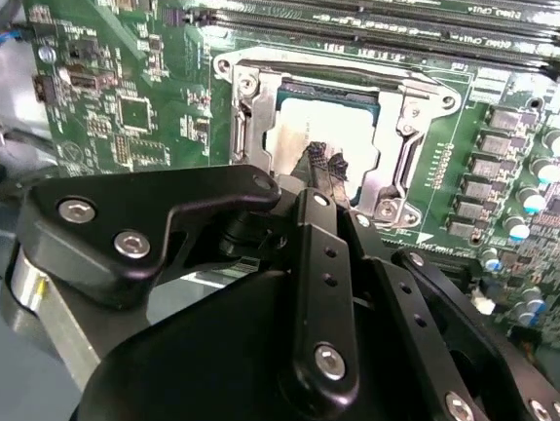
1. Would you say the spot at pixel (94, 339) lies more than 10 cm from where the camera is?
No
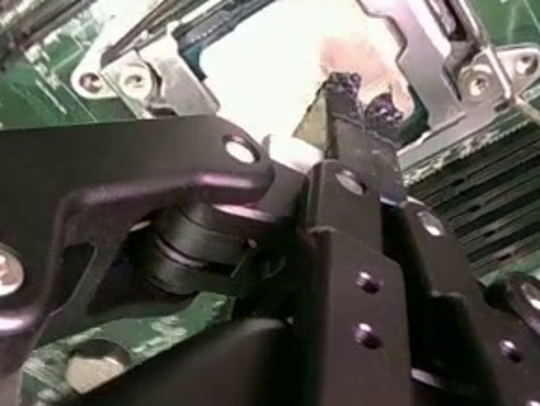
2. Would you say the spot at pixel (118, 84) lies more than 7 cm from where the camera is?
Yes
